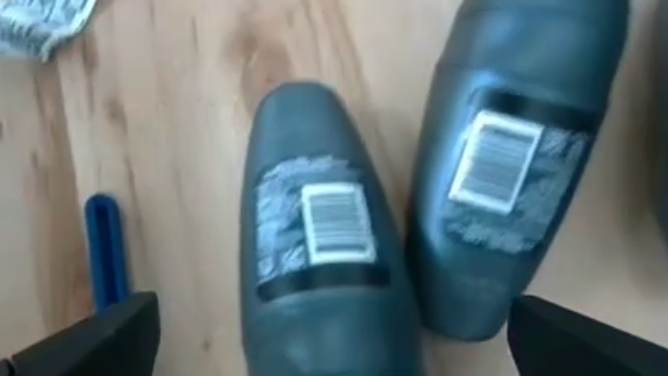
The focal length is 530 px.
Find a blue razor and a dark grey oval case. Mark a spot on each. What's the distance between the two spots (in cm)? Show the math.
Blue razor: pixel (103, 264), depth ~ 15.7 cm
Dark grey oval case: pixel (324, 344), depth ~ 12.2 cm
Gap across the image ~ 6.5 cm
Depth gap = 15.7 - 12.2 = 3.5 cm
Distance = sqrt(gap across the image**2 + depth gap**2) = sqrt(6.5**2 + 3.5**2) = 7.4 cm
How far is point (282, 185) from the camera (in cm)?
14.2
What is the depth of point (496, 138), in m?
0.136
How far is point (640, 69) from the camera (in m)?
0.174
